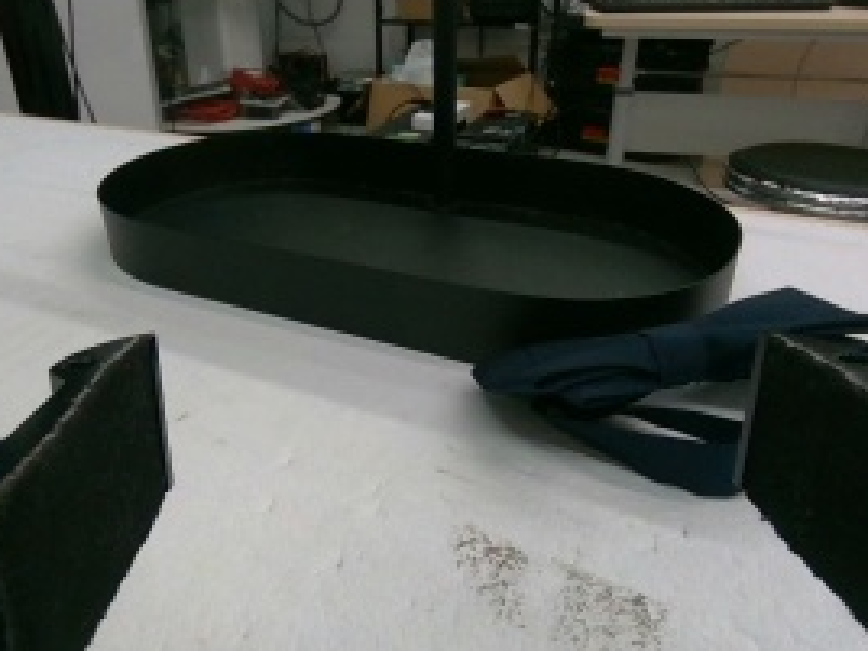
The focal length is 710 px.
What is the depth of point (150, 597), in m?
0.162
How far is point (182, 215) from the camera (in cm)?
38.2
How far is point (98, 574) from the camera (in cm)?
7.9
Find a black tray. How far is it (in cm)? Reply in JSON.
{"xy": [461, 254], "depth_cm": 32.9}
